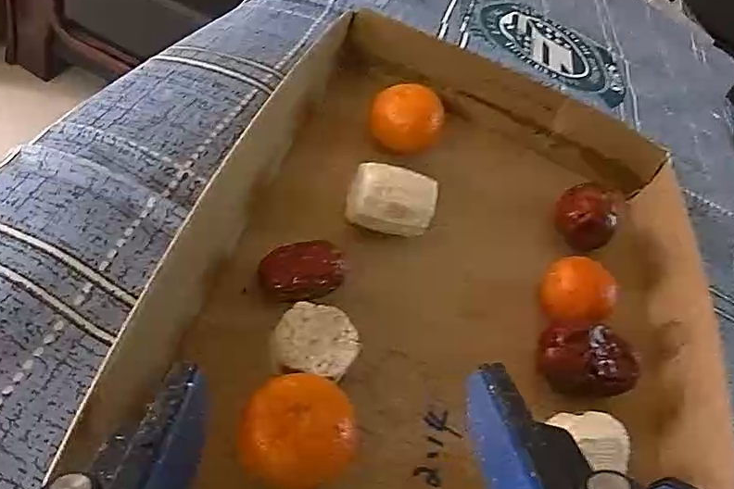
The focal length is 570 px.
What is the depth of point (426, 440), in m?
0.175
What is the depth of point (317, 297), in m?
0.196
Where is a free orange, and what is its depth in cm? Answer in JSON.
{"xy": [298, 436], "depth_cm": 14.2}
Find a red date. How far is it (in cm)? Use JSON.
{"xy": [298, 269], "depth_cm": 19.0}
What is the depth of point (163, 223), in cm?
20.1
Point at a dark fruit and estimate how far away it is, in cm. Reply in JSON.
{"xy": [587, 215], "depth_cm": 24.9}
